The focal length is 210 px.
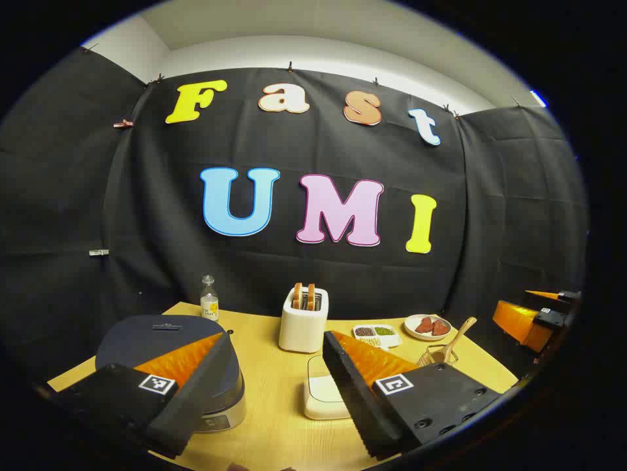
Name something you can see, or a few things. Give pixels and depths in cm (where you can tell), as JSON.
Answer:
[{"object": "wooden spoon", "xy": [457, 337]}, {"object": "white container", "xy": [322, 392], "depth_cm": 31.8}, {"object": "plate", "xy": [427, 326], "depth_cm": 62.9}, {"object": "divided dish", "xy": [377, 335], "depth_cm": 61.6}, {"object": "wooden table", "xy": [277, 428]}, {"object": "toaster", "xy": [304, 318], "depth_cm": 49.6}]

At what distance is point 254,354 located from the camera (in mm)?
469

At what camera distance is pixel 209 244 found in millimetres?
748

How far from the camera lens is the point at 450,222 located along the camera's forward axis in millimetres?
854

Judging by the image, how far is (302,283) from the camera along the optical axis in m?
0.81

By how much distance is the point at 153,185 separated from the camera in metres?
0.69

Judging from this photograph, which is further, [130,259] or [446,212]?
[446,212]

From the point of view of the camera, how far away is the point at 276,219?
0.79 m

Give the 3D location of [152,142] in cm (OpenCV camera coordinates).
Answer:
(-74.8, -52.8, 68.9)

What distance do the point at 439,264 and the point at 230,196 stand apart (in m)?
0.99

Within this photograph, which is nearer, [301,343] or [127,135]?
[301,343]

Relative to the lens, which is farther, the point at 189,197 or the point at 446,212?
the point at 446,212

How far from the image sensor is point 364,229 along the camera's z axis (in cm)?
83.7

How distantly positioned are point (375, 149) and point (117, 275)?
4.455ft

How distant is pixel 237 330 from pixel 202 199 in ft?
1.91

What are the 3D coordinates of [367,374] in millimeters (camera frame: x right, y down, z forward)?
(32, 80, 83)

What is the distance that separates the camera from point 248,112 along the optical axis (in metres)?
0.76

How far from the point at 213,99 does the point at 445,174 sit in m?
1.21
